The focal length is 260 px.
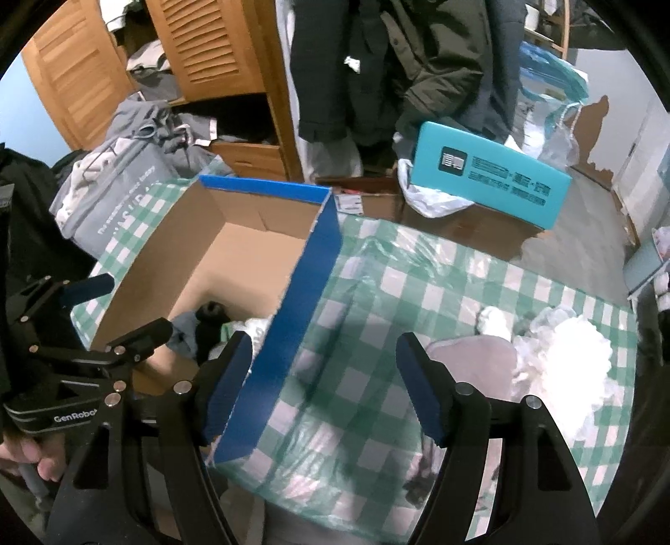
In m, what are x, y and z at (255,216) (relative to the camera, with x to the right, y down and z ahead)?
(-0.104, -0.082, 0.377)

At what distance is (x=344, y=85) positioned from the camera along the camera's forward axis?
1.482ft

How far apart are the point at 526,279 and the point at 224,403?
394 millimetres

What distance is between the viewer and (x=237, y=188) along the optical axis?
0.331 metres

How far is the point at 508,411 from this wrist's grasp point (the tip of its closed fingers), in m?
0.092

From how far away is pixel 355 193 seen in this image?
77.2 cm

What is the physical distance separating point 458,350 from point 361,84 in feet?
1.711

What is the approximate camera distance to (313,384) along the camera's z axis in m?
0.269

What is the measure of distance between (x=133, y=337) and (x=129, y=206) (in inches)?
22.90

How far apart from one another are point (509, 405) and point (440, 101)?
1.540ft

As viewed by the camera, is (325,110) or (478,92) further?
(325,110)

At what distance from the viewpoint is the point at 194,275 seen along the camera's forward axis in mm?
383

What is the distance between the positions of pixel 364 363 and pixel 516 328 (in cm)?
22.1

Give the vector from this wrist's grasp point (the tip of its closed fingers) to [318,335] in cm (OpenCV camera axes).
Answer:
(-0.9, 4.0, 17.3)

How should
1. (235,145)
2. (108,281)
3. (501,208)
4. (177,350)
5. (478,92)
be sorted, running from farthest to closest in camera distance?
(235,145)
(501,208)
(478,92)
(177,350)
(108,281)

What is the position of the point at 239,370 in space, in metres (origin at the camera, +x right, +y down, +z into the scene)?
(-0.034, 0.041, 0.096)

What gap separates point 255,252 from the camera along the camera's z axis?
0.388m

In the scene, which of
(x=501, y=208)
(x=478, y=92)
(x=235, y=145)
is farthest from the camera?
(x=235, y=145)

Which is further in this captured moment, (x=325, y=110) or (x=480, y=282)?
(x=325, y=110)

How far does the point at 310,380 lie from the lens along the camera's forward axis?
273 mm

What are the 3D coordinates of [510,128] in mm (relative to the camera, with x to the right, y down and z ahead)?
(345, -264, 329)

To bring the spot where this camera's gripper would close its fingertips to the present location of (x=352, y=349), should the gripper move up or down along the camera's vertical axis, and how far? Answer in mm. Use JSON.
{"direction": "down", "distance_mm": 52}

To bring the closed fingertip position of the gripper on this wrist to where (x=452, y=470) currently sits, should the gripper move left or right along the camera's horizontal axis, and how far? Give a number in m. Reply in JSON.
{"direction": "right", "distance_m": 0.030}

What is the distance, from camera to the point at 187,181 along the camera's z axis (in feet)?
1.964

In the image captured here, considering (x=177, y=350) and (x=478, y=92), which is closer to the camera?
(x=177, y=350)

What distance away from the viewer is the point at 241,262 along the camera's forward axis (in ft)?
1.257

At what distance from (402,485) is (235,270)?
0.369 metres
